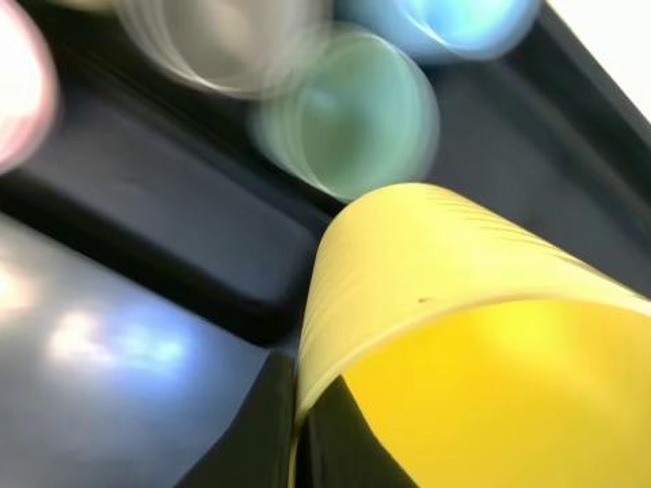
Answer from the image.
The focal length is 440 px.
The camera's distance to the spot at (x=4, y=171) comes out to 21.8cm.
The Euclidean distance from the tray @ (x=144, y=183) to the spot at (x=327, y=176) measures 11.7cm.
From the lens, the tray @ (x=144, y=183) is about 25.0cm away.
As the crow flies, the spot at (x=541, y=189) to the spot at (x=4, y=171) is 38.9cm.
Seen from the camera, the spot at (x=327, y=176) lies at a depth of 29.3cm.
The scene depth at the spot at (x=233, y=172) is 27.2cm.
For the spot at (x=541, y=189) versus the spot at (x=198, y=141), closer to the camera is the spot at (x=198, y=141).
